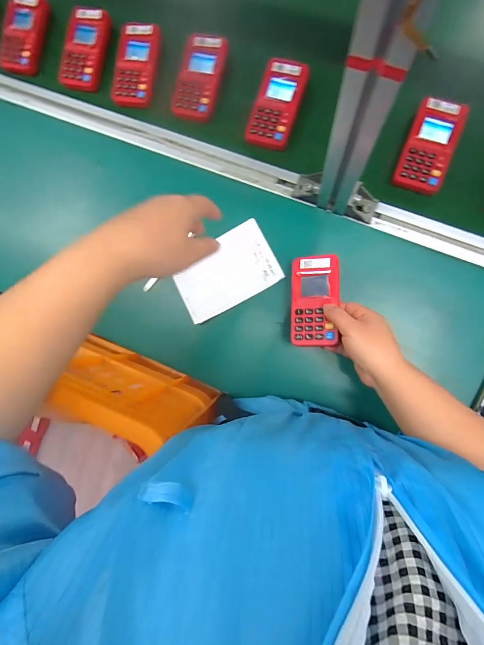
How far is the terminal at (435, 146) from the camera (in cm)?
45.5
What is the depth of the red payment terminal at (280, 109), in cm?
48.3
